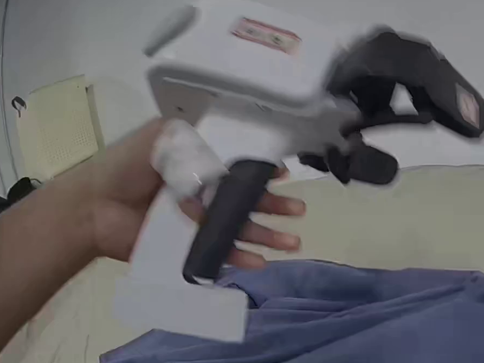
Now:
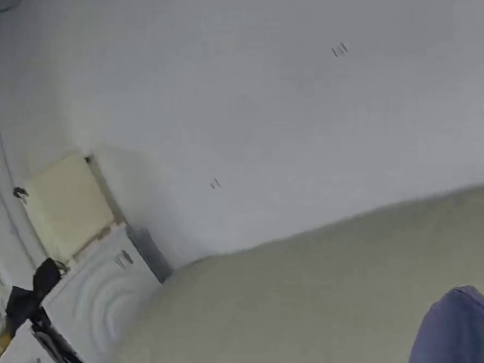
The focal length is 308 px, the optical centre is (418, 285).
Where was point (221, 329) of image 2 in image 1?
hidden
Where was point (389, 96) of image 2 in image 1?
hidden
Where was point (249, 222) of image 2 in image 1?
hidden
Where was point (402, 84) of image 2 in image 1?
hidden
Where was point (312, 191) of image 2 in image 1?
hidden
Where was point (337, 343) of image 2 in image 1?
[328, 236]
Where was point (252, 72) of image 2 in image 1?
hidden
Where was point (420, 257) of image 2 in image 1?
[391, 197]
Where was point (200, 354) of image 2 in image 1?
hidden
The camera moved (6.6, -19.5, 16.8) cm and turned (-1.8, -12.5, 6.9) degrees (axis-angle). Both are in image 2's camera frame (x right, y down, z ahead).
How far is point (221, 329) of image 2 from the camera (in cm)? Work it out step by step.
Same point in image 1: hidden, so can't triangulate
Depth ≈ 60.3 cm
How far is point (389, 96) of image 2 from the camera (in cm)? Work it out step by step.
Same point in image 1: hidden, so can't triangulate
Depth ≈ 72.5 cm
